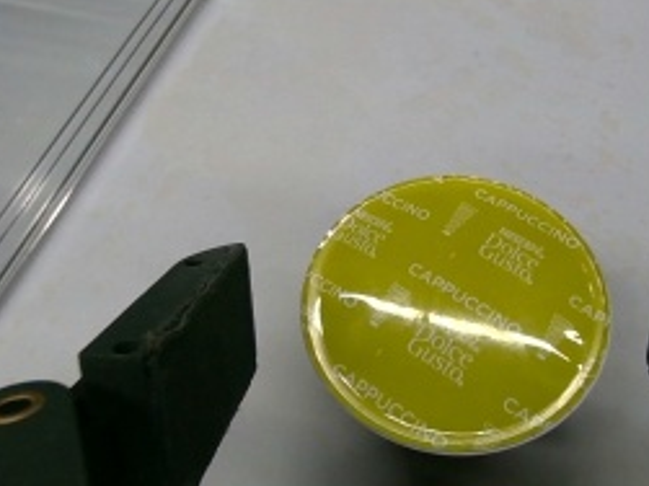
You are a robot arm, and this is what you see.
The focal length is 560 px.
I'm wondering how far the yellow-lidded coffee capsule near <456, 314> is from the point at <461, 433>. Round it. 2cm
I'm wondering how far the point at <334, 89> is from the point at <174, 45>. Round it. 6cm
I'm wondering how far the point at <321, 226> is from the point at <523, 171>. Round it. 6cm
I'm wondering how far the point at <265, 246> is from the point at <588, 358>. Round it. 9cm
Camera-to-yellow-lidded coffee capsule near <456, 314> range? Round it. 9cm
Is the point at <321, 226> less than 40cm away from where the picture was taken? Yes
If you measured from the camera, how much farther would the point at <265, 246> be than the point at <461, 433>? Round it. 7cm
